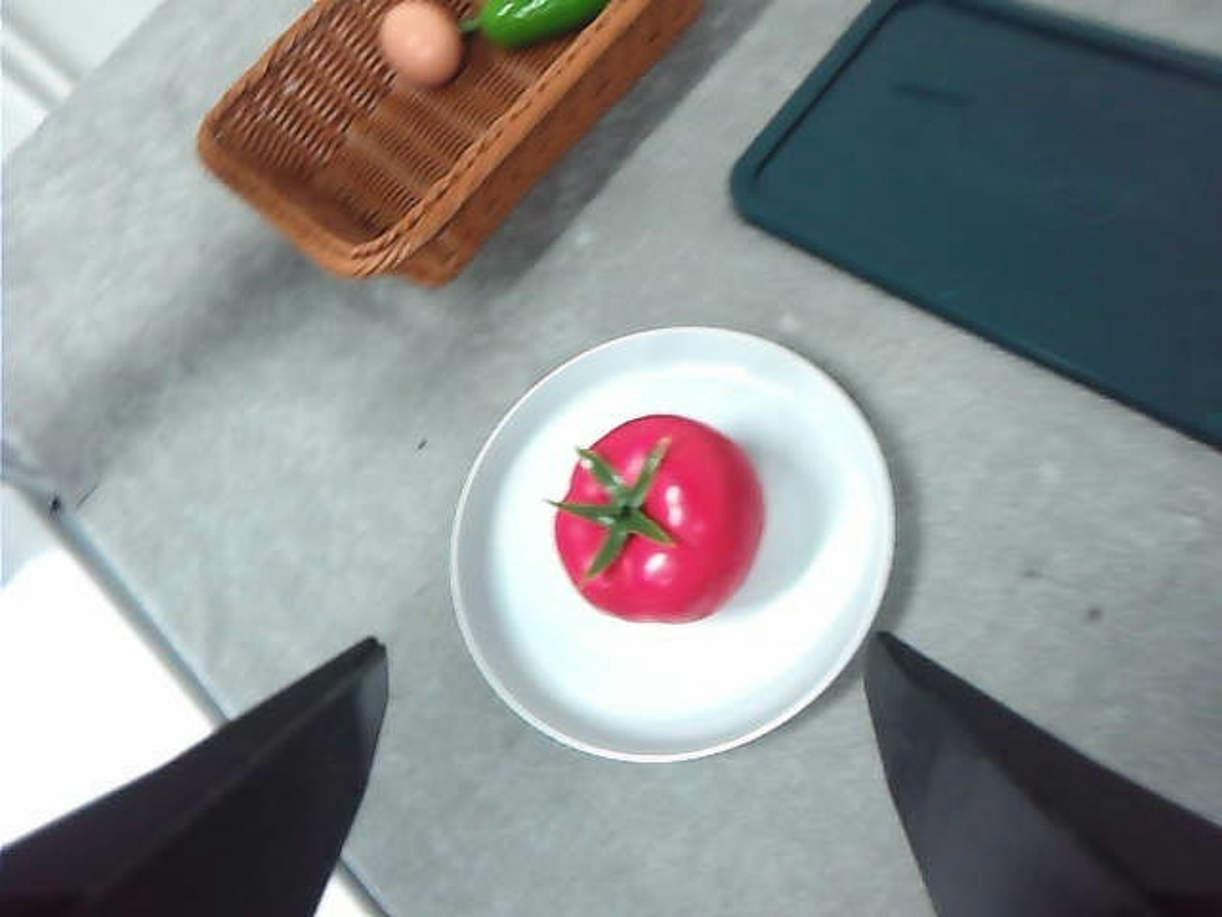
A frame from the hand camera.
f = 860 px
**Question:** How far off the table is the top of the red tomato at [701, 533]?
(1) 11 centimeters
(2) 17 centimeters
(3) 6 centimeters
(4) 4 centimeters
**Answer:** (3) 6 centimeters

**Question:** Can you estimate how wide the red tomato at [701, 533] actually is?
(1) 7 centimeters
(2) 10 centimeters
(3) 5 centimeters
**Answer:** (1) 7 centimeters

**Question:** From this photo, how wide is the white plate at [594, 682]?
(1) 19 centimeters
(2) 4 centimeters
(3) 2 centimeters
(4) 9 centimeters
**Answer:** (1) 19 centimeters

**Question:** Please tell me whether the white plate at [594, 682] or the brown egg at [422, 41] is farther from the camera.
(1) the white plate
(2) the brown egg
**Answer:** (2) the brown egg

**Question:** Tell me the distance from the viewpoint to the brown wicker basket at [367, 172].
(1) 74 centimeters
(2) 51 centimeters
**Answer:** (2) 51 centimeters

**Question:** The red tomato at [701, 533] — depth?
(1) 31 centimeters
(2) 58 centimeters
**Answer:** (1) 31 centimeters

